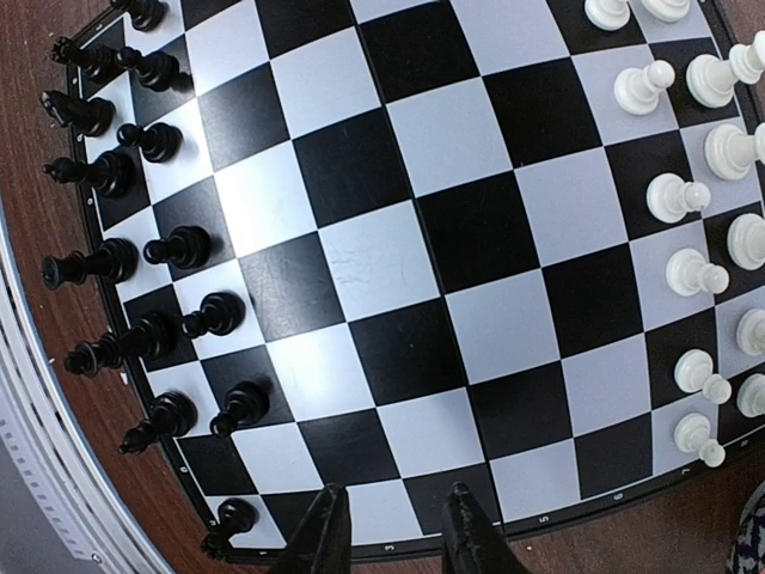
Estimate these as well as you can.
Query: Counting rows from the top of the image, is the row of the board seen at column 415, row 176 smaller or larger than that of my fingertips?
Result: smaller
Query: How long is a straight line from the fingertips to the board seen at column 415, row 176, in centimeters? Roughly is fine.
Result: 9 centimeters
